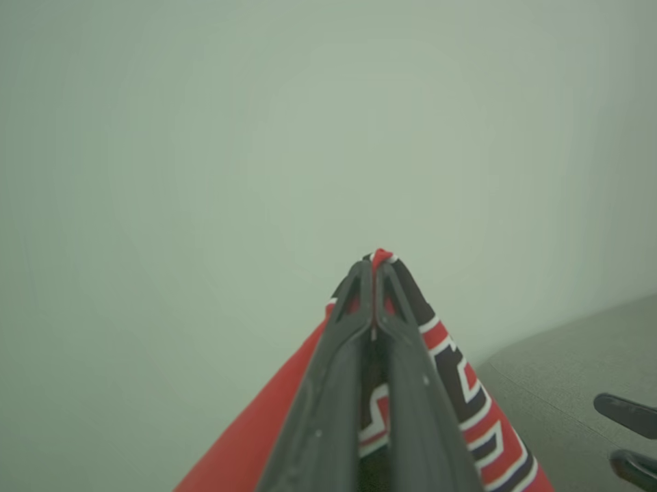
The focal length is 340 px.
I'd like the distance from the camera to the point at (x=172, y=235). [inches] 19.2in
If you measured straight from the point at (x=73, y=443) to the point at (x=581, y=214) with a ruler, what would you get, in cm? 105.9cm
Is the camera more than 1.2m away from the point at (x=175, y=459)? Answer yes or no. No
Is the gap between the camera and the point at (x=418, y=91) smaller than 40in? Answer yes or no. Yes
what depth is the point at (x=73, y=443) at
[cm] 47.6cm
